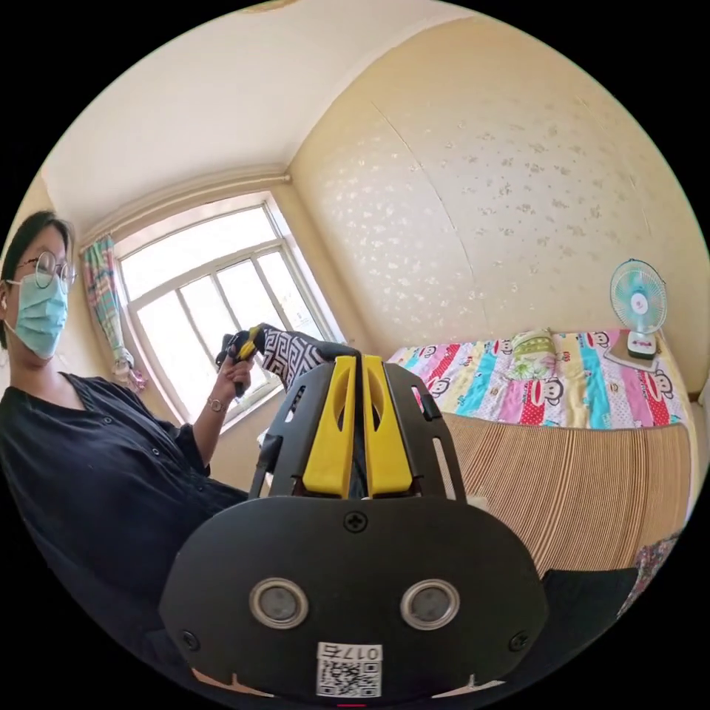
measured depth of the surface at <478, 333>: 1.36 m
measured depth of the surface at <527, 423>: 0.67 m
the surface at <283, 221> / the surface at <344, 180> distance: 0.75 m
measured depth of the surface at <344, 180>: 1.33 m
